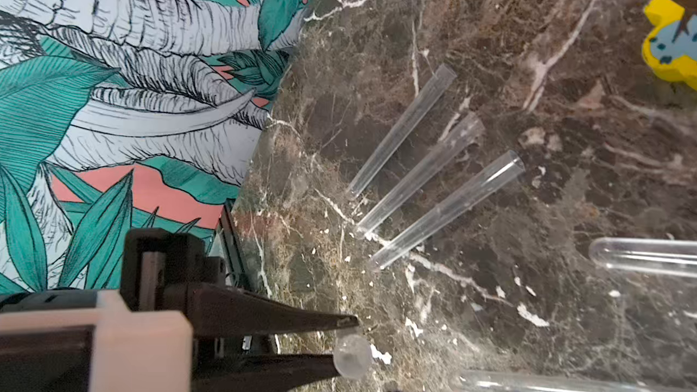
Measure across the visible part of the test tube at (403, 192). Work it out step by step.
Real size ≈ 14.4 cm
Endpoints: (362, 232), (479, 120)
Size in the image = √((479 − 362)² + (232 − 120)²) = 162 px
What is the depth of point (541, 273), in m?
0.208
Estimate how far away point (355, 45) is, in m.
0.445
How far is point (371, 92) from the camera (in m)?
0.395
